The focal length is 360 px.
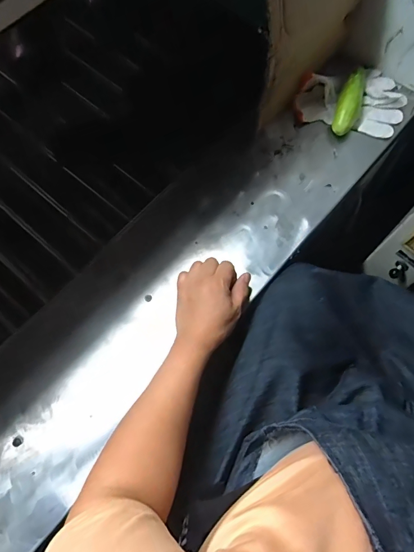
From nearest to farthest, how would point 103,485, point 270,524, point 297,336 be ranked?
point 270,524 → point 103,485 → point 297,336

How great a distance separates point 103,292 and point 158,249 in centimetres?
10.6

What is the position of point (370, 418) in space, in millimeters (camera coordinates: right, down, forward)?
(173, 151, 379)

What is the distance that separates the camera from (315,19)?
515 mm

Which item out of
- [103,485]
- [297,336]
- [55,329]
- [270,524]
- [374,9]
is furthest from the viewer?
[374,9]

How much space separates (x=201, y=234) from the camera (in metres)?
0.558

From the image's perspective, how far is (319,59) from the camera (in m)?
0.600

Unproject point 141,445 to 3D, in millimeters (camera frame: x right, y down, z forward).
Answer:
(-67, 174, 368)

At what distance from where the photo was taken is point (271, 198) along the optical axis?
57.7 cm

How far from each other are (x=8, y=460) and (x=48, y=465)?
0.053 metres

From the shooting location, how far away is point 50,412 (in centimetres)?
48.2

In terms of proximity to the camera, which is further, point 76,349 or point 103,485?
point 76,349

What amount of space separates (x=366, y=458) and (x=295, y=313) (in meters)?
0.254

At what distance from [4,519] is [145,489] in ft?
0.778

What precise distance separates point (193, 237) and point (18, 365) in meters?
0.311

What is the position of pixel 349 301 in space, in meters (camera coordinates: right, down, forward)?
(0.209, 0.038, 0.525)

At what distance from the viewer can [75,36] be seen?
0.759 metres

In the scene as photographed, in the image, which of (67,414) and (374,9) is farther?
(374,9)

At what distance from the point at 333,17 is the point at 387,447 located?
60.6 centimetres

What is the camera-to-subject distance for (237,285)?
1.627 ft

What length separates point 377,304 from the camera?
0.530m

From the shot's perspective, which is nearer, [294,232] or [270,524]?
[270,524]

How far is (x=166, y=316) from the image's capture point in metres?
0.515
